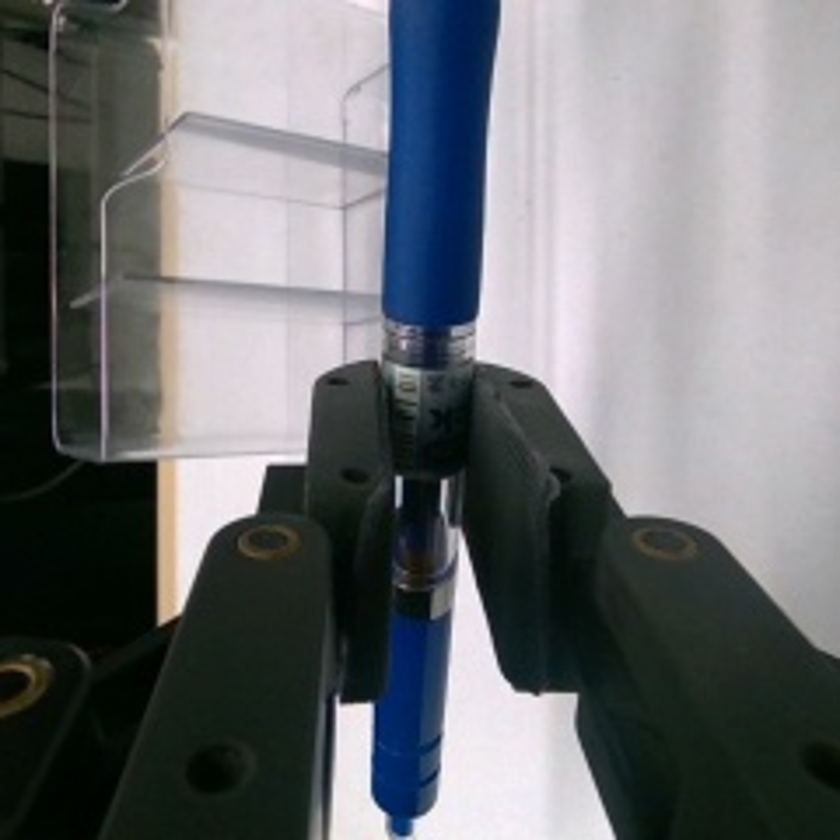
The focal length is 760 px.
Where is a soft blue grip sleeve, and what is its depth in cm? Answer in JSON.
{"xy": [435, 54], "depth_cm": 7.5}
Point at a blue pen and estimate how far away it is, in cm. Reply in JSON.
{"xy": [446, 278], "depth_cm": 8.6}
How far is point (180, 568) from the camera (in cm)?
43.4
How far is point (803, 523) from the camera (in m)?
0.142
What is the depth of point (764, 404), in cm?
14.9
